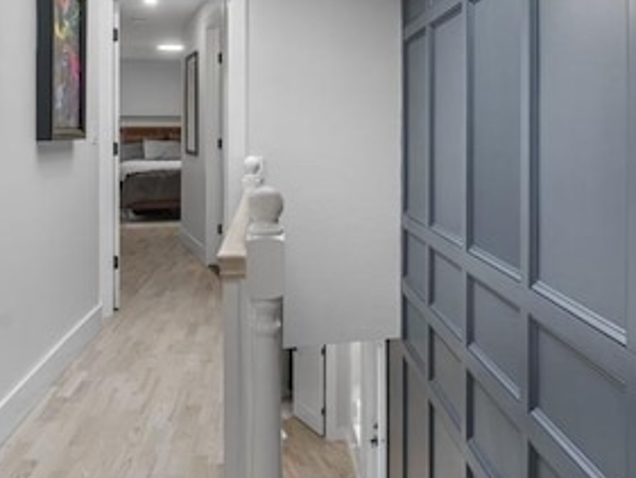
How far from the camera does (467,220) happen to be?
326 centimetres

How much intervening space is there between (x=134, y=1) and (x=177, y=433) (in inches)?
177

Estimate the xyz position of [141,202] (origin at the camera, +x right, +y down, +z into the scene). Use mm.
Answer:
(-2219, -466, 9149)

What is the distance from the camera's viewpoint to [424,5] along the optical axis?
402 cm

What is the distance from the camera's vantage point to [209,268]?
611cm

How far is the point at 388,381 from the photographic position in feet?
16.4

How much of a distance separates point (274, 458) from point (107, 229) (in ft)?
9.81

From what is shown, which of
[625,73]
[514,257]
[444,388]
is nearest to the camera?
[625,73]

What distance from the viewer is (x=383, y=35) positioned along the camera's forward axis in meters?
4.65

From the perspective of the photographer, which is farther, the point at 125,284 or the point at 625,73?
the point at 125,284

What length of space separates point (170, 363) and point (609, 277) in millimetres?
2307

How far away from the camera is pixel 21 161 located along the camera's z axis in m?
2.82

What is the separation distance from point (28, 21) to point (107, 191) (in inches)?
66.2

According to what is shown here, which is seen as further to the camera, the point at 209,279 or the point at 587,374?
the point at 209,279

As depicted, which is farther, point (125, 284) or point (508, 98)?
point (125, 284)

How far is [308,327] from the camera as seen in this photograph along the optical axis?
485 centimetres

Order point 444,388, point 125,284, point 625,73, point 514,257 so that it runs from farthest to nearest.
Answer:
1. point 125,284
2. point 444,388
3. point 514,257
4. point 625,73

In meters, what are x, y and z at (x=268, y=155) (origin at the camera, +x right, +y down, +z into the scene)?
(-0.32, -0.53, 4.62)

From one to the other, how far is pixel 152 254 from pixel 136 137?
4.18 metres

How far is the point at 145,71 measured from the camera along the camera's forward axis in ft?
34.2

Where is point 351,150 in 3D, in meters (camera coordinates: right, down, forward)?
(0.21, -0.58, 4.74)

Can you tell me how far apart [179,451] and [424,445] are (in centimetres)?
172

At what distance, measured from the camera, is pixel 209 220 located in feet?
20.4
